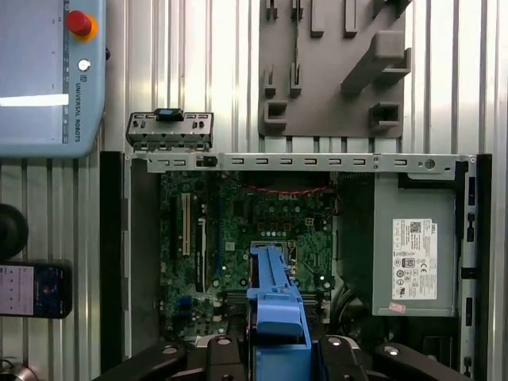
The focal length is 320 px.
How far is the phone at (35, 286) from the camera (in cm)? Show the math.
True size ≈ 7.9 cm
Edge pixels: (35, 317), (36, 264)
Apparent size = √((36 − 35)² + (317 − 264)²) = 53 px
Depth = focal length × true size / apparent size = 320 × 7.9 / 53 = 47.7 cm
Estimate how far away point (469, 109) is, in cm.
44.9
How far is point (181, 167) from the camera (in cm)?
28.8
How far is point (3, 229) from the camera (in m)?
0.458
